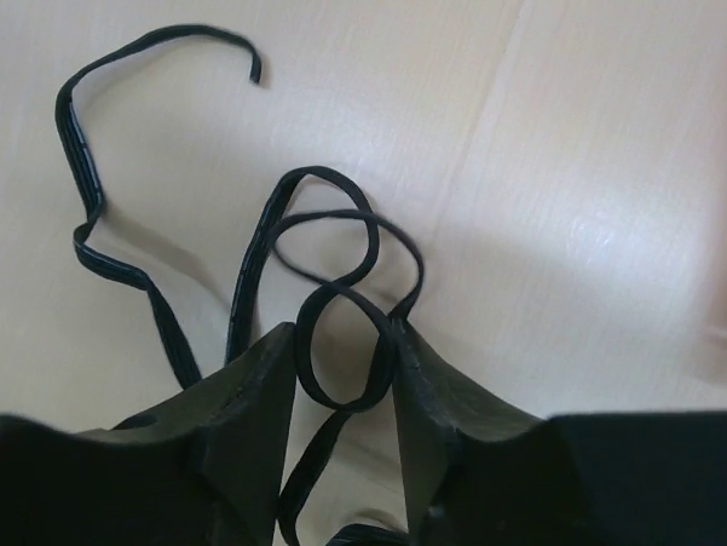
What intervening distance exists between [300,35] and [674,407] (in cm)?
16.8

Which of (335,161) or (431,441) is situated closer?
(431,441)

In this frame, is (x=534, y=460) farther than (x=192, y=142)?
No

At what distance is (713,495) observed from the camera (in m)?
0.030

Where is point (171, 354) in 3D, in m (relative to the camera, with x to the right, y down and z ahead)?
(-0.067, 0.028, 0.165)

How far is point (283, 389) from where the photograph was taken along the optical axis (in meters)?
0.122

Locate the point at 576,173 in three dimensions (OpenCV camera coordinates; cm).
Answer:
(6.6, -3.1, 14.8)

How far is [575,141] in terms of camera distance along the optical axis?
14.7 cm

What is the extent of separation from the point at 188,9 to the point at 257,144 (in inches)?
2.02

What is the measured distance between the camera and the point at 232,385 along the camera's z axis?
93 millimetres

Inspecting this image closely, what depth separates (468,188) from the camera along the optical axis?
0.499ft

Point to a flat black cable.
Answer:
[82,183]

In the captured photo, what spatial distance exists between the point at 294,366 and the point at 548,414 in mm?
83

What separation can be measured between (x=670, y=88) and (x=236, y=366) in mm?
147

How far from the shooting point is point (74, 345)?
6.81 inches

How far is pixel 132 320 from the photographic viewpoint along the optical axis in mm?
170

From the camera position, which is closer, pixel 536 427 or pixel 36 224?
pixel 536 427

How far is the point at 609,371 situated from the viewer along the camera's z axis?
151 millimetres
